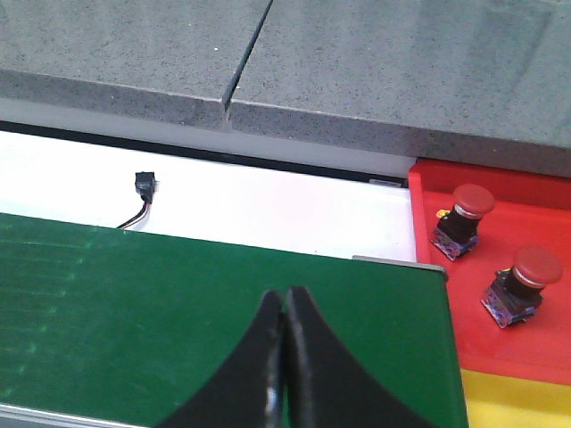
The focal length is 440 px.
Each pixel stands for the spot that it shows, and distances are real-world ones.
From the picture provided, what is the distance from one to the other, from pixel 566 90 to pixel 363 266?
37.1 cm

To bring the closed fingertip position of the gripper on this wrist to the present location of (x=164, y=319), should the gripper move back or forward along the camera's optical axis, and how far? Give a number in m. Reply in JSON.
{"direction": "forward", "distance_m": 0.198}

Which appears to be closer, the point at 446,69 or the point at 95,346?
the point at 95,346

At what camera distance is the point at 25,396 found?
0.899 feet

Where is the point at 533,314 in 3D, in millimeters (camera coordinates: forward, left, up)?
(392, -222, -98)

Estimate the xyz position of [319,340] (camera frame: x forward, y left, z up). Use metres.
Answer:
(0.086, -0.007, -0.027)

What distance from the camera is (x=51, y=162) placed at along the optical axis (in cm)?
52.6

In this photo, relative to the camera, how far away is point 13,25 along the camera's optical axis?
0.560 m

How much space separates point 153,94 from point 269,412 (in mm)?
460

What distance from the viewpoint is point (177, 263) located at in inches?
13.68

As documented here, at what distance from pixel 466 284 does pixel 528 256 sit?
0.080 meters

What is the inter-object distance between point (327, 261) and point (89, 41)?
0.410 metres

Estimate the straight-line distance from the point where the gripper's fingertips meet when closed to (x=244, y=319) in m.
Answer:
0.211

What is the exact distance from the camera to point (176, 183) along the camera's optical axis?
51.3cm

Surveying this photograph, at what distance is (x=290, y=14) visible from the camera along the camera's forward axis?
0.634m

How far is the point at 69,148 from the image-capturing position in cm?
54.5

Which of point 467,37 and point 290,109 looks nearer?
point 290,109

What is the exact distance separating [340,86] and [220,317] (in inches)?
12.04

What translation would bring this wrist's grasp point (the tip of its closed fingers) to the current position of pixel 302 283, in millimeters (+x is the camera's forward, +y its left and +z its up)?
(226, -13, -31)

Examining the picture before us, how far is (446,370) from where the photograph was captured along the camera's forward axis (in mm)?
302

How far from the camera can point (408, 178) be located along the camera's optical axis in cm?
52.9

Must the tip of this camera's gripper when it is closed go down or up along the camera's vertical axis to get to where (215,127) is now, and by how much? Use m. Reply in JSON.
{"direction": "up", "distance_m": 0.119}

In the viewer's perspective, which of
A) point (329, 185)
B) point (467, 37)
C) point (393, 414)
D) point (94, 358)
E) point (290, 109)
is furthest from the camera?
point (467, 37)

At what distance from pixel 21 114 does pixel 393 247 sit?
47.1 centimetres

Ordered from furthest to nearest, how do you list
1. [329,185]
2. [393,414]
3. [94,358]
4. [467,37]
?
[467,37] > [329,185] > [94,358] > [393,414]

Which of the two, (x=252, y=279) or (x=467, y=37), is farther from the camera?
(x=467, y=37)

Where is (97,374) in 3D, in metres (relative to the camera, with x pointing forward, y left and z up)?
(0.286, 0.119, -0.110)
